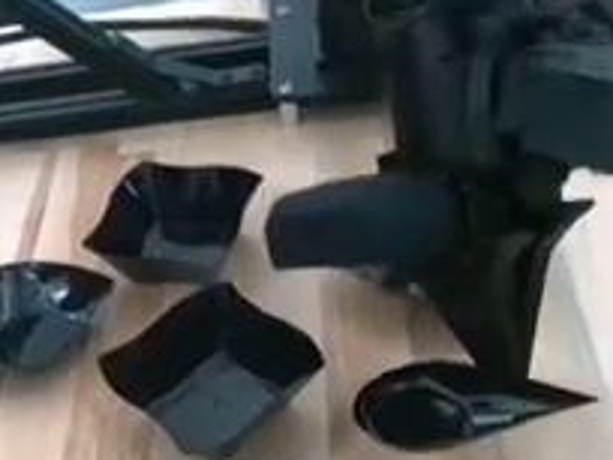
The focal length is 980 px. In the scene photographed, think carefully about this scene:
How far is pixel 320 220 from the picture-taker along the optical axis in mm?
353

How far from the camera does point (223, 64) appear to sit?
2.354 feet

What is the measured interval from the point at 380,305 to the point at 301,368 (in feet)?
0.271

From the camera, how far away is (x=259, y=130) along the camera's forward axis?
679 mm

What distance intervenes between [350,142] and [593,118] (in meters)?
0.305

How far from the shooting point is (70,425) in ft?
1.608

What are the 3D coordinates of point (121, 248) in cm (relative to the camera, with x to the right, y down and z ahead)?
(-10.8, 1.0, 56.2)

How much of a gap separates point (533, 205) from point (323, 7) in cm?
30.1

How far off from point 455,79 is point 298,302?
205 mm

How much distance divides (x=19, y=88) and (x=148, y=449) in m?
0.353

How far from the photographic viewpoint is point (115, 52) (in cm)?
66.3

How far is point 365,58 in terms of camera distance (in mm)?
676

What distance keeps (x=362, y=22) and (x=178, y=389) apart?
0.297 m

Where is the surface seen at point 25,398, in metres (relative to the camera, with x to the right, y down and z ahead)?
(-0.152, 0.091, 0.507)

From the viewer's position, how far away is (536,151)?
381 mm

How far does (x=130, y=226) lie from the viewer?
1.877ft

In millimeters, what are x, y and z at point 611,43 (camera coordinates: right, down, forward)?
(103, -63, 371)

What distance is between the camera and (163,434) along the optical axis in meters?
0.481
